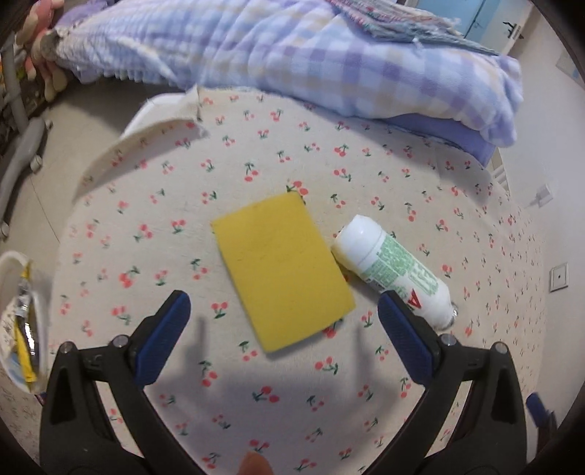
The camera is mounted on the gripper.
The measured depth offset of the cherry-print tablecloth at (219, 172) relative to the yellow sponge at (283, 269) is 2 inches.
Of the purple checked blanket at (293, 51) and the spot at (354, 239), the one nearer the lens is the spot at (354, 239).
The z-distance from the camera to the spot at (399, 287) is 5 inches.
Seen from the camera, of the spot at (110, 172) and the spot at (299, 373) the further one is the spot at (110, 172).
